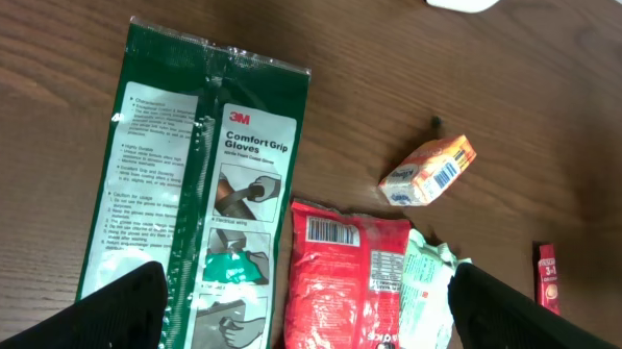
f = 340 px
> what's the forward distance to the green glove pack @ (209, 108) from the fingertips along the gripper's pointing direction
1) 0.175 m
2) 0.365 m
1
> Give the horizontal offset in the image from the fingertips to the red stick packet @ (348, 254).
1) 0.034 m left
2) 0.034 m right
2
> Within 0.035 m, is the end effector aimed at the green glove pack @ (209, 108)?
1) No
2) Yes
1
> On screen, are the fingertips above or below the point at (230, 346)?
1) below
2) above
2
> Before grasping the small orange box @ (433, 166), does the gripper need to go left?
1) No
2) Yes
1
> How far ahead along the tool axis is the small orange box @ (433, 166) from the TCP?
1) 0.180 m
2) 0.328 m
1
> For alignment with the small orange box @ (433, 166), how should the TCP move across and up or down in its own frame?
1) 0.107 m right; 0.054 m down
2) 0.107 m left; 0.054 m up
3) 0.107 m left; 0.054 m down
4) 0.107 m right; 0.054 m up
1
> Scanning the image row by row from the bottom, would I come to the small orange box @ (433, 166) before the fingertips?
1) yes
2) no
2
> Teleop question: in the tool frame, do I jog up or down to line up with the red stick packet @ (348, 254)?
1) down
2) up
1
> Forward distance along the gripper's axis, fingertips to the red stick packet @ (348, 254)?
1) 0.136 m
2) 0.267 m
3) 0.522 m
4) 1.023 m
1
